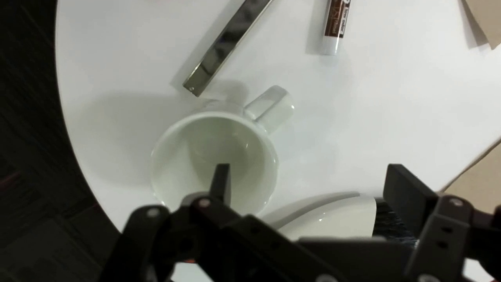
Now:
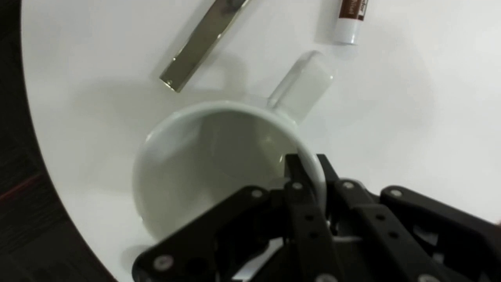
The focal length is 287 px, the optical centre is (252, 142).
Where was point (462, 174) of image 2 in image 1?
[418, 151]
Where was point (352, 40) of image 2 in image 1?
[334, 53]
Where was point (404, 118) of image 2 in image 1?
[374, 110]
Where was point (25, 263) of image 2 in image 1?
[7, 263]
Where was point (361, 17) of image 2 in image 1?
[341, 35]
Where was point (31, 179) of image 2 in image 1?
[10, 178]
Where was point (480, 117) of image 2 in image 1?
[429, 107]
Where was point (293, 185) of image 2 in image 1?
on the gripper
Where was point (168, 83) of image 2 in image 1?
[190, 89]
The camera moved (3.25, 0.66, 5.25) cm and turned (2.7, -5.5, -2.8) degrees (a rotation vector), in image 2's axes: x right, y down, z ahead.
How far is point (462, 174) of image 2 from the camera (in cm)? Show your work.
Same point in image 1: (418, 151)
Lens distortion: small
With the camera's turn undone = (418, 151) rotated by (-2.7, 5.5, 2.8) degrees = (457, 175)
Parallax in x = 457 − 462 = -5 px, too small to triangulate
Depth ≈ 23.3 cm
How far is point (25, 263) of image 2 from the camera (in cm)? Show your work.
Same point in image 1: (7, 263)
Lens distortion: small
With the camera's turn undone = (7, 263) rotated by (-2.7, 5.5, 2.8) degrees = (42, 259)
Parallax in x = 42 − 25 = 17 px
Pixels from centre = 42 − 252 = -210 px
Depth = (focal length × move right − pixels from centre × move ahead) ÷ parallax = (287 × 3.25 − (-210) × 5.25) ÷ 17 = (932.75 − (-1102.5)) ÷ 17 = 2035.25 ÷ 17 = 119.7 cm
